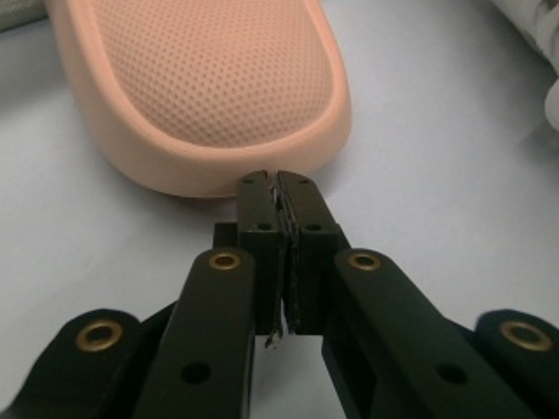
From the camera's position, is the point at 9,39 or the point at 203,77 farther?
the point at 9,39

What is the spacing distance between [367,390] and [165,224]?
0.078 m

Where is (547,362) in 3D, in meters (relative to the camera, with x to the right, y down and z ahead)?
(0.038, 0.022, 0.058)

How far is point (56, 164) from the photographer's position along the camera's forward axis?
12.1cm

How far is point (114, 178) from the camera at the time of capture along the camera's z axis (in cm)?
12.3

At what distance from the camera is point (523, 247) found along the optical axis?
0.139m

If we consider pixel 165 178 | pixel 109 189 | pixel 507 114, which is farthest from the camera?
pixel 507 114

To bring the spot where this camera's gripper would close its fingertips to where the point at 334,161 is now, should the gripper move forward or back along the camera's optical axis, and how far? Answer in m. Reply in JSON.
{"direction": "forward", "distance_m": 0.029}

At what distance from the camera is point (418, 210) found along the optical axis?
0.454 feet

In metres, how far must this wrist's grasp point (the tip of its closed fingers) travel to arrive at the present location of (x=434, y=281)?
0.054

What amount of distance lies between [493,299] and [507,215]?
0.113 ft

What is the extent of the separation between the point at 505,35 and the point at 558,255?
12.0 cm

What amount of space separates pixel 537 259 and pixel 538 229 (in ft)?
0.041

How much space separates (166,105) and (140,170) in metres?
0.018

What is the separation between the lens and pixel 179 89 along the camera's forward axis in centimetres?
9.5

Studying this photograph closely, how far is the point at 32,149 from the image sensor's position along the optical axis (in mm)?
122

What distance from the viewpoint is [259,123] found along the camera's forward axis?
3.99 inches

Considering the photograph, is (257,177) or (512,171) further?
(512,171)

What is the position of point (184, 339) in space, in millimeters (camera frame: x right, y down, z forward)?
(-14, 19, 55)

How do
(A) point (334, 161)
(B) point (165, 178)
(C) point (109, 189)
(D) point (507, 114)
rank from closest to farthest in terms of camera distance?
(B) point (165, 178) → (C) point (109, 189) → (A) point (334, 161) → (D) point (507, 114)

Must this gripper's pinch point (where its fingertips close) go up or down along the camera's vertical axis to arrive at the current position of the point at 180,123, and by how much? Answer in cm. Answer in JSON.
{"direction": "up", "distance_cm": 2.9}

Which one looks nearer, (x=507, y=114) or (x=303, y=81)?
(x=303, y=81)

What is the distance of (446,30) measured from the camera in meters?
0.192

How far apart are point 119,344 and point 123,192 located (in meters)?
0.075

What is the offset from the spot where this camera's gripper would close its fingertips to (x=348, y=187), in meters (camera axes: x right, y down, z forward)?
(0.024, -0.014, 0.024)

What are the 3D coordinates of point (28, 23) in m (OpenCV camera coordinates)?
(-0.104, -0.077, 0.147)

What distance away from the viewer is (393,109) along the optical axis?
0.525 ft
